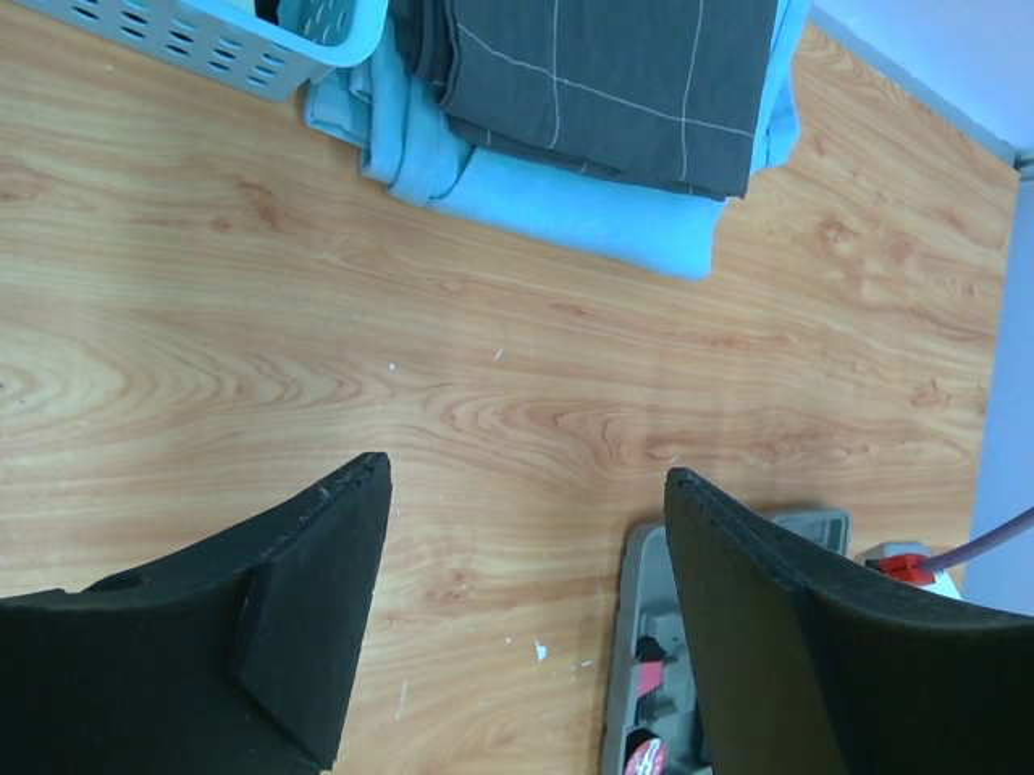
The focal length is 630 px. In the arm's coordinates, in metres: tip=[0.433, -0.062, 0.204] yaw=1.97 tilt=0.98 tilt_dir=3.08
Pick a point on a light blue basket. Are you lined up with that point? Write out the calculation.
Light blue basket: at (210, 39)
Going straight down, the gripper lands at: (313, 415)
Gap right in the picture ~ -0.054 m
Gap up in the picture ~ 0.141 m
Picture right, in the arm's axes = (cos(yaw), sin(yaw)) = (cos(1.97), sin(1.97)) = (-0.389, 0.921)
Picture up, in the arm's axes = (-sin(yaw), cos(yaw)) = (-0.921, -0.389)
Move = gap right * picture right + gap up * picture up = -0.054 * (-0.389, 0.921) + 0.141 * (-0.921, -0.389) = (-0.109, -0.105) m
New position = tip + move = (0.433, -0.062) + (-0.109, -0.105) = (0.324, -0.167) m
Distance to move = sqrt((-0.109)**2 + (-0.105)**2) = 0.151 m
Lined up (within 0.02 m)? 0.151 >= 0.02, so no
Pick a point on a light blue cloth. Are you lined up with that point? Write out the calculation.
Light blue cloth: at (372, 105)
Going straight down, the gripper lands at: (313, 415)
Gap right in the picture ~ 0.013 m
Gap up in the picture ~ 0.142 m
Picture right, in the arm's axes = (cos(yaw), sin(yaw)) = (cos(1.97), sin(1.97)) = (-0.389, 0.921)
Picture up, in the arm's axes = (-sin(yaw), cos(yaw)) = (-0.921, -0.389)
Move = gap right * picture right + gap up * picture up = 0.013 * (-0.389, 0.921) + 0.142 * (-0.921, -0.389) = (-0.136, -0.043) m
New position = tip + move = (0.433, -0.062) + (-0.136, -0.043) = (0.297, -0.105) m
Distance to move = sqrt((-0.136)**2 + (-0.043)**2) = 0.143 m
Lined up (within 0.02 m)? 0.143 >= 0.02, so no
